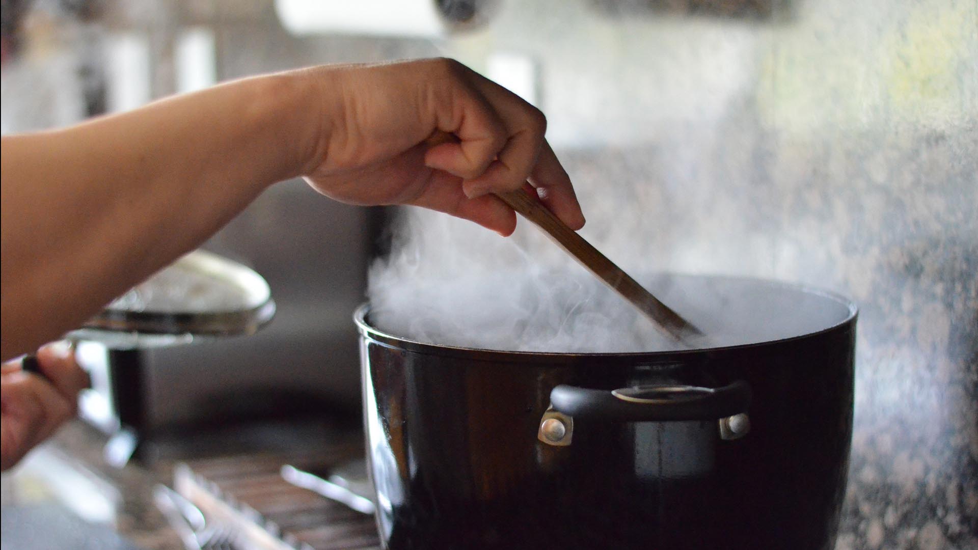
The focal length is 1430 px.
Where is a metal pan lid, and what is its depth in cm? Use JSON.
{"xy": [185, 305], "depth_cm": 100.6}
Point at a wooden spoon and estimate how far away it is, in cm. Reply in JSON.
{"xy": [599, 265], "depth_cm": 76.5}
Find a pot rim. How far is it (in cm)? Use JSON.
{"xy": [603, 358], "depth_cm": 68.5}
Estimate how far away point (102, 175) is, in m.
0.620
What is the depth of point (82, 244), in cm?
61.8
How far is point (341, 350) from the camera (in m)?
1.317
